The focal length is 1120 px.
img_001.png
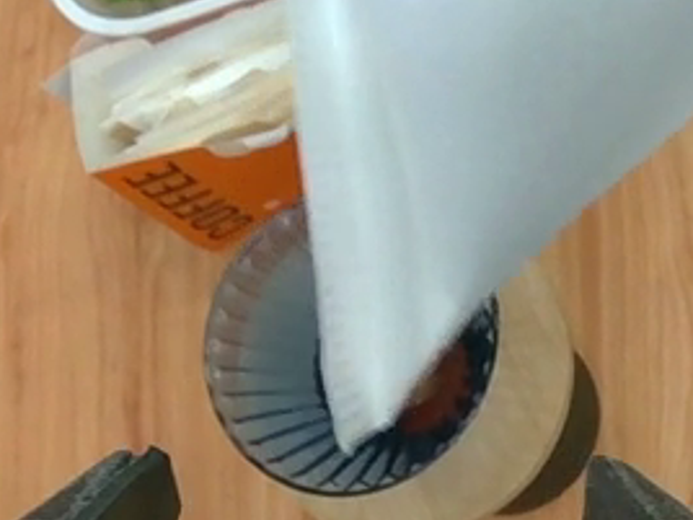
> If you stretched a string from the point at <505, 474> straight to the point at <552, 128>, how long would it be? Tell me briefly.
About 26.7 centimeters.
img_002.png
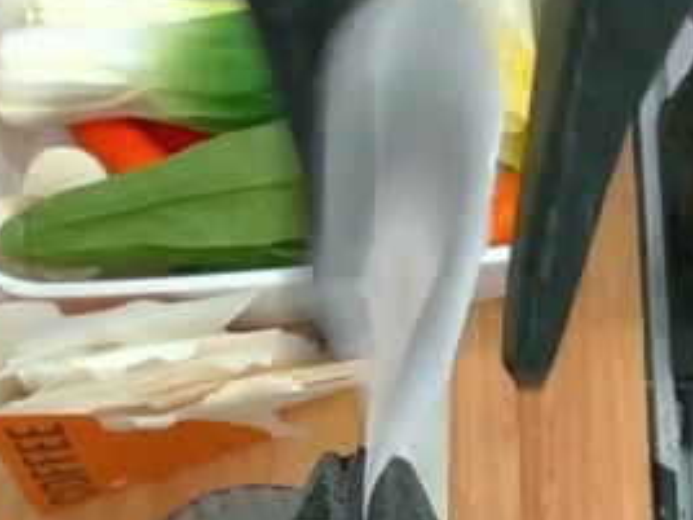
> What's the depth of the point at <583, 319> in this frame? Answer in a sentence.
It's about 63.9 centimeters away.
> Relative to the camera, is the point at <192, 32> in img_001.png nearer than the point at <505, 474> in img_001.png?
No.
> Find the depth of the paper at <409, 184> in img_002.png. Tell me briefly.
Somewhere near 13.5 centimeters.
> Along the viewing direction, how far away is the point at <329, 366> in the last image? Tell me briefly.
Estimated at 53.6 centimeters.
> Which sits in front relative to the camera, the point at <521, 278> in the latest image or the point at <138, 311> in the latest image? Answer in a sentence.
The point at <521, 278> in the latest image is the nearer one.
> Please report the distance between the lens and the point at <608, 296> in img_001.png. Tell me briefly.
Looks like 51.3 centimeters.
